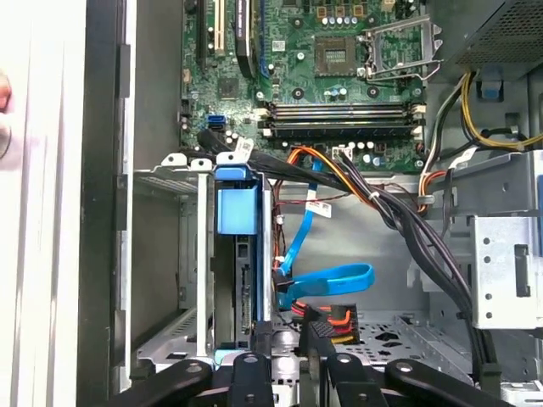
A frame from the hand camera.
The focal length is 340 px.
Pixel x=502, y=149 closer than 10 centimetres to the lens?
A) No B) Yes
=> A
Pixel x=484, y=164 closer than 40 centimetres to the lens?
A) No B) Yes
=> B
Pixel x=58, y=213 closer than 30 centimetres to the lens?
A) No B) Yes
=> A
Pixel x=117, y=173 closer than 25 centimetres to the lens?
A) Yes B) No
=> A
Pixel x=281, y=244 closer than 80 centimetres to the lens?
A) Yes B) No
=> A
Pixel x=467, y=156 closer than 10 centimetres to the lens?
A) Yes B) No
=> B
